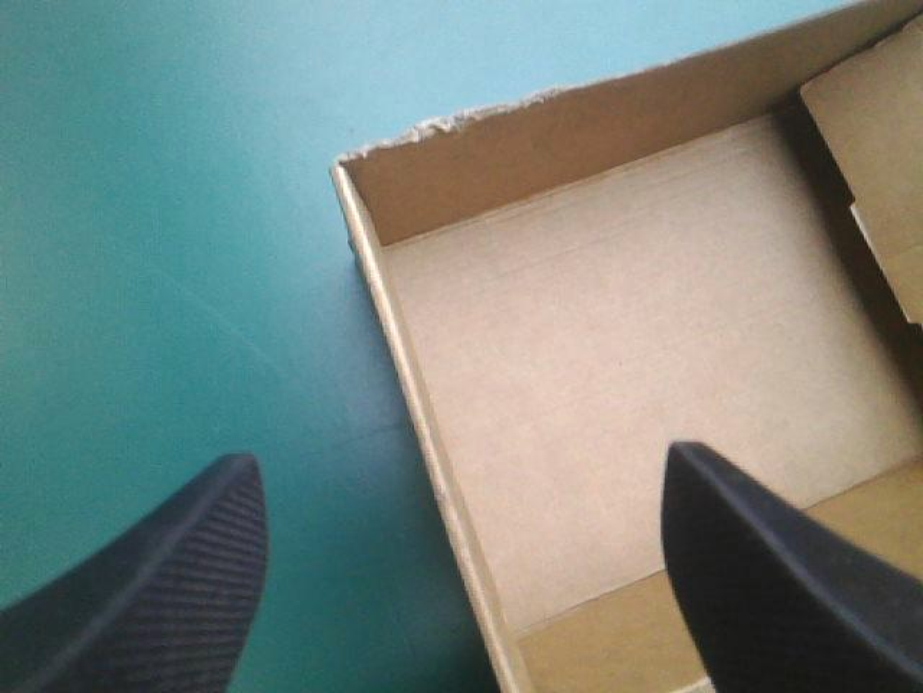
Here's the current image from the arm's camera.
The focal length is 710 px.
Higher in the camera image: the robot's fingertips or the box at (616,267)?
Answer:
the box at (616,267)
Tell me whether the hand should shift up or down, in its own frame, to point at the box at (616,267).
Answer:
down
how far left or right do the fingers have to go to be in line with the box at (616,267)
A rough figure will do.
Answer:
right 7 centimetres
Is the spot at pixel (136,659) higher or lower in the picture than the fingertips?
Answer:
lower
